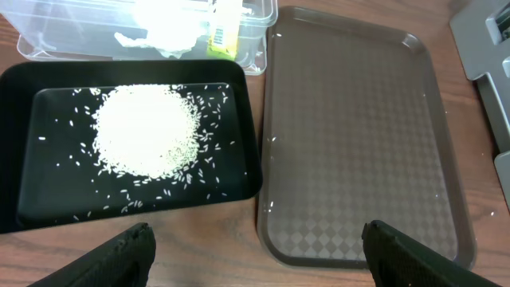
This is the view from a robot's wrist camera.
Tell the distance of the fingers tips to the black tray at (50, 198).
approx. 29 cm
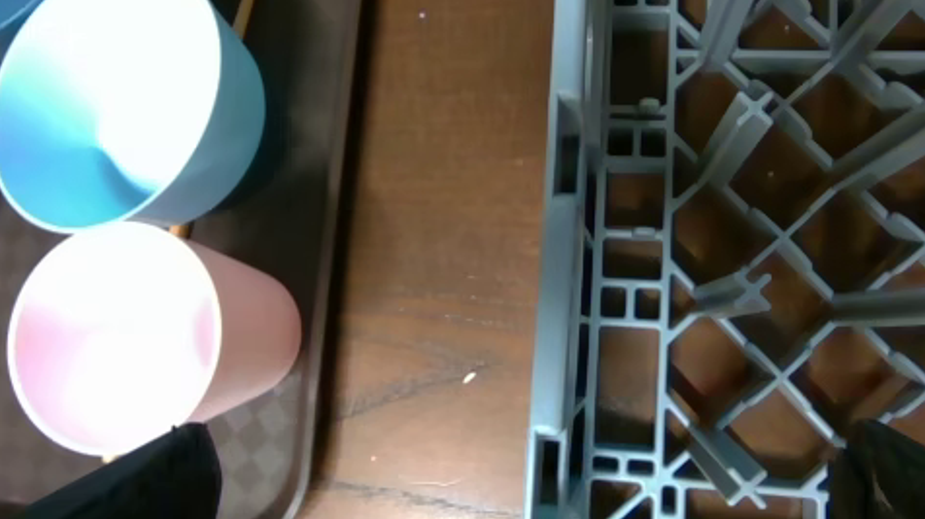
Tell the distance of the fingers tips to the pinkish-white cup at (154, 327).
approx. 22 cm
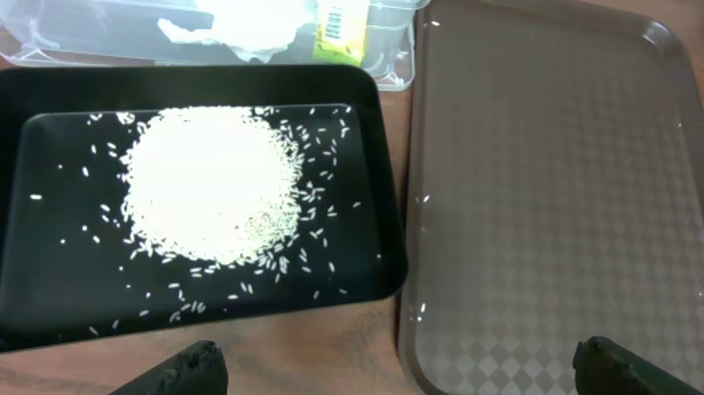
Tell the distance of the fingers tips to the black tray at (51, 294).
approx. 29 cm
